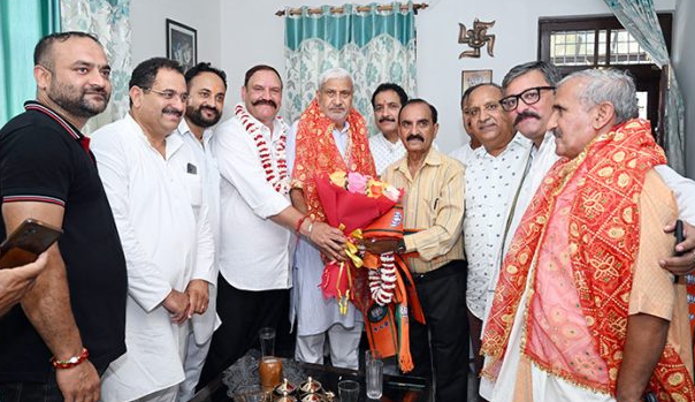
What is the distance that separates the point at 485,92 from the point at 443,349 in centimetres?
130

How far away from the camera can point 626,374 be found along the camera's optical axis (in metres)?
1.38

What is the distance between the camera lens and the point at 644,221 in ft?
4.50

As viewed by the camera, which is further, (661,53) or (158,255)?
(661,53)

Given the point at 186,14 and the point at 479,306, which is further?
the point at 186,14

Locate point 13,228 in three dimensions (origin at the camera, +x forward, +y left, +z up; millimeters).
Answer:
(1361, 897, -74)

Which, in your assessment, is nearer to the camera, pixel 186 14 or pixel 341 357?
pixel 341 357

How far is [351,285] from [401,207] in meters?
0.47

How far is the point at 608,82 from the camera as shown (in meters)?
1.52

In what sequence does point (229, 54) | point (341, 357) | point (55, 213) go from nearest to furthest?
point (55, 213) < point (341, 357) < point (229, 54)

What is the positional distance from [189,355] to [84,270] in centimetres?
119

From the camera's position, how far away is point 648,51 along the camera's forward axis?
4.19 m

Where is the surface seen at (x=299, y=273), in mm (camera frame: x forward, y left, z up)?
(2935, 273, -413)

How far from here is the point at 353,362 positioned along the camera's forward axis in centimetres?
303

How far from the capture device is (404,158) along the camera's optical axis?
285 centimetres

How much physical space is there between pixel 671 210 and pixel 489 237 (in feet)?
3.60

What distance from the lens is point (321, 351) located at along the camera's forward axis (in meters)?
3.01

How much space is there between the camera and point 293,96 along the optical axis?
4.86 m

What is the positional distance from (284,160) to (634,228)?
185cm

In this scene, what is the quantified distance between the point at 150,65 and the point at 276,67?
300 centimetres

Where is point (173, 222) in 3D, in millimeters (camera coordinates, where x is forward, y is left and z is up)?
(2056, 700, -88)

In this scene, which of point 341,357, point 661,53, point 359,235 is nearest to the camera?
point 359,235

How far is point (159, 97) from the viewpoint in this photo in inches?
81.6
